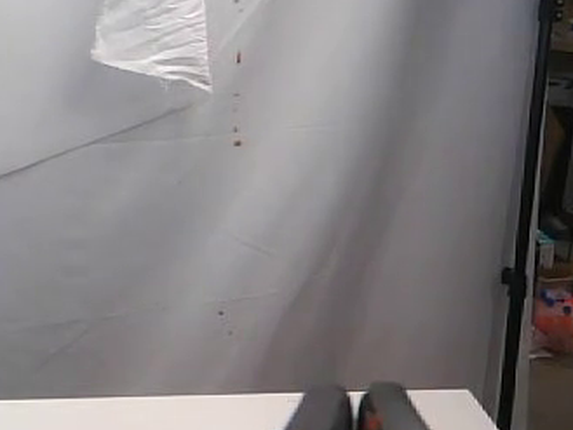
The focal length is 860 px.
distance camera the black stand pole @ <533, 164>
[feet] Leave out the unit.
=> 4
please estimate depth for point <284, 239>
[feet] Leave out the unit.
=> 4
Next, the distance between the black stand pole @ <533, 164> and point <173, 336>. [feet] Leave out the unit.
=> 2
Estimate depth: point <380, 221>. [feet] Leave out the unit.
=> 4
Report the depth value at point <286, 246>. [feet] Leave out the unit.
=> 4
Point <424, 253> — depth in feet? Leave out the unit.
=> 4
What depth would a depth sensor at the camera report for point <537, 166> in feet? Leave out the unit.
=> 4
